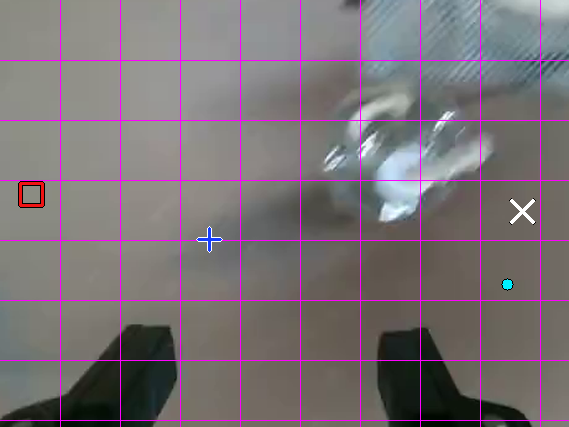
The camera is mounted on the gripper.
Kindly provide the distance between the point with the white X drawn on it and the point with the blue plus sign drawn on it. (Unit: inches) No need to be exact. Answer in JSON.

{"value_in": 8}

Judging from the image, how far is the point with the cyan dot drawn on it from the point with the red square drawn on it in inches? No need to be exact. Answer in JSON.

{"value_in": 13}

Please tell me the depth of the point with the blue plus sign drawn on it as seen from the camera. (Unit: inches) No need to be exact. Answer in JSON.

{"value_in": 13}

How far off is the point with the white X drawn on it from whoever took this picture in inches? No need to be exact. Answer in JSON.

{"value_in": 12}

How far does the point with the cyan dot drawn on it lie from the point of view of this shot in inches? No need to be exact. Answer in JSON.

{"value_in": 12}

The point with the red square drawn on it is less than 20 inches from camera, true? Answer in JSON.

{"value": true}

